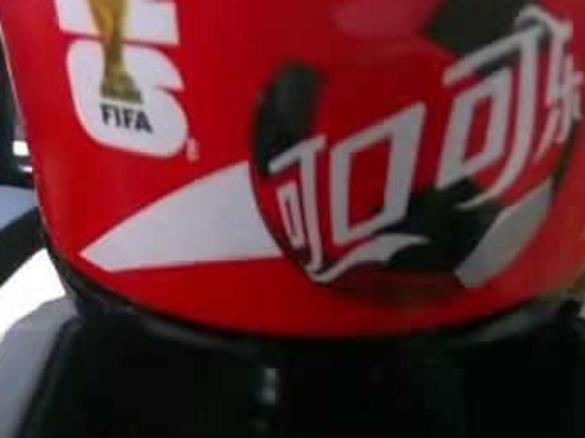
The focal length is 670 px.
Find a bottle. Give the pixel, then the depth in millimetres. column 333, row 164, 57 mm
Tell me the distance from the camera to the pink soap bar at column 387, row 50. not in frame
